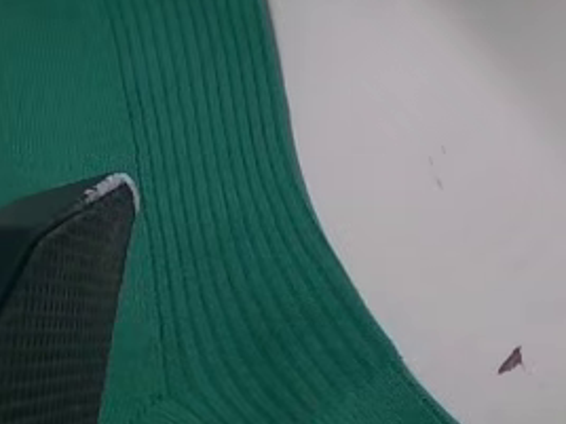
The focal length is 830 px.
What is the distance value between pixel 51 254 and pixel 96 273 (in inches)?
0.52

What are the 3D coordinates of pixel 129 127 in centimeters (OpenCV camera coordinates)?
(-3.6, -2.0, 19.7)

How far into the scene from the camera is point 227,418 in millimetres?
158

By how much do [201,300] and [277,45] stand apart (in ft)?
0.233

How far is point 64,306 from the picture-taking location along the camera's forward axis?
83mm

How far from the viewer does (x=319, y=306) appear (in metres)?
0.166

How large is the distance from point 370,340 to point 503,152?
5.8 cm

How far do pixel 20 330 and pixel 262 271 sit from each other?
10.1 cm

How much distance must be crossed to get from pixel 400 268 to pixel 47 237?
10.9 centimetres

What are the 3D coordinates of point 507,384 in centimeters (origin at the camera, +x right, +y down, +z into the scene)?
(4.3, 3.3, 16.0)

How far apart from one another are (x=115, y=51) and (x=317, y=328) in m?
0.092

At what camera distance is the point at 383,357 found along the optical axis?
0.522 feet

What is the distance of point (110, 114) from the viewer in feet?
0.655

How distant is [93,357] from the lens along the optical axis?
0.304ft

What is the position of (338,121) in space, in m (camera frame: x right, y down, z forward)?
(0.014, -0.022, 0.198)

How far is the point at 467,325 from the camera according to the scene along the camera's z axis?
16.8cm

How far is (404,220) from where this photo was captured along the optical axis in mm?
183

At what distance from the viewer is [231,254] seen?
0.175 meters
